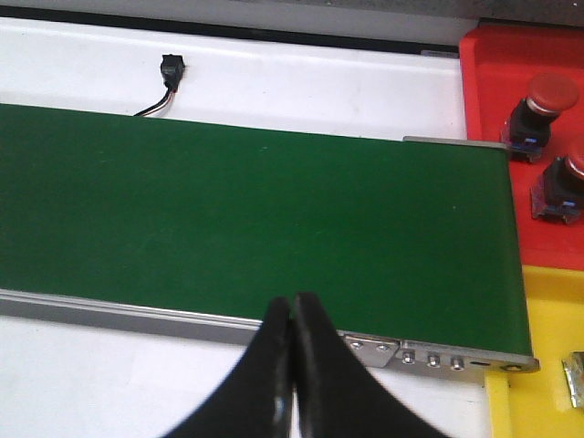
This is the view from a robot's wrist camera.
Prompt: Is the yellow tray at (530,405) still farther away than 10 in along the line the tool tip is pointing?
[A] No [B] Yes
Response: A

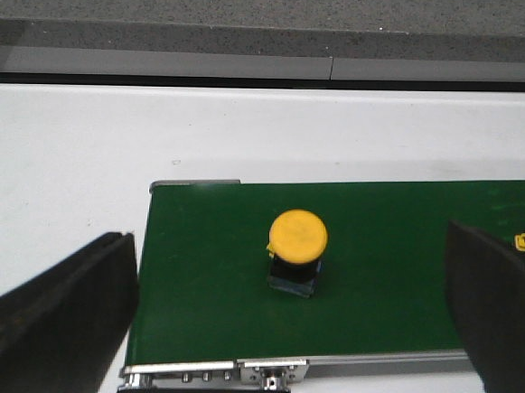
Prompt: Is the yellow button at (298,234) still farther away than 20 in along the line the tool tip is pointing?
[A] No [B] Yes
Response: A

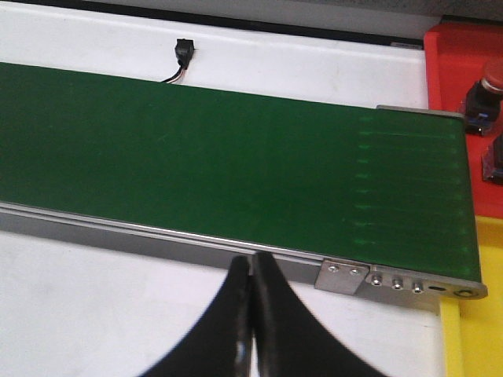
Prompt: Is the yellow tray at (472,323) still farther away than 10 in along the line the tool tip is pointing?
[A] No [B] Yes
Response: A

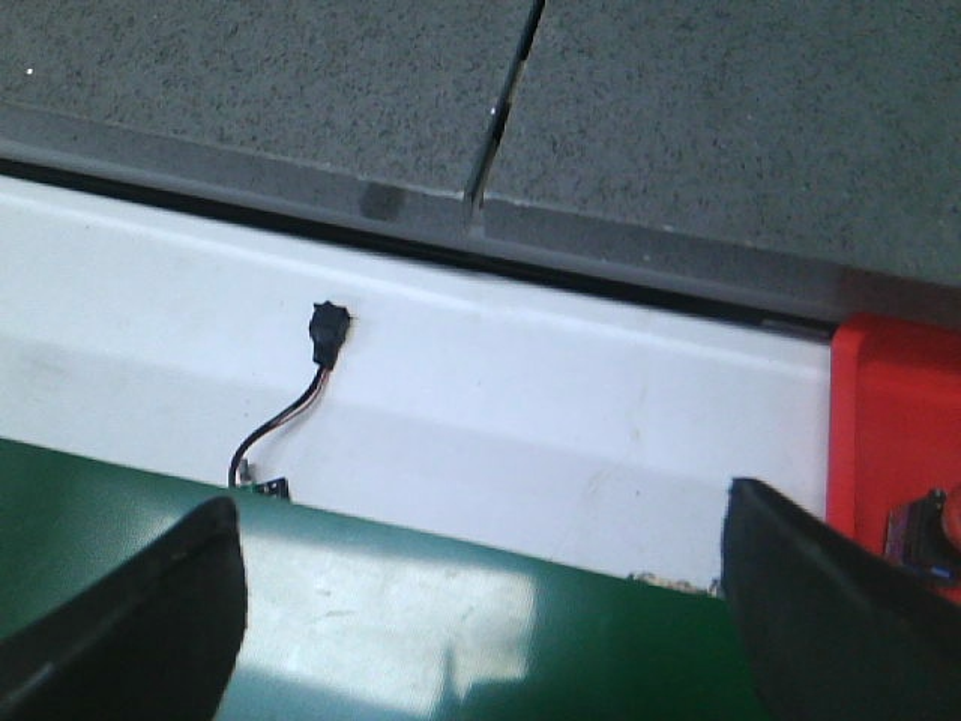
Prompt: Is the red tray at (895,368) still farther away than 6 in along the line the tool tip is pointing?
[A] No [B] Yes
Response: B

